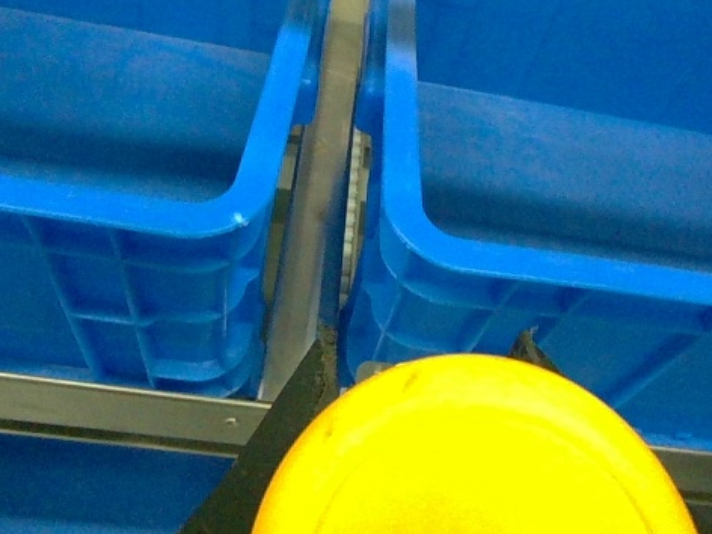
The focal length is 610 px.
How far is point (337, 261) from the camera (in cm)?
38.8
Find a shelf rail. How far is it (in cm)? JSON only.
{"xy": [70, 403], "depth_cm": 30.8}
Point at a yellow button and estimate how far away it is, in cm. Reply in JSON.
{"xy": [474, 474], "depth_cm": 6.1}
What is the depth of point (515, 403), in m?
0.064
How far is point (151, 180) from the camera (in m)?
0.418
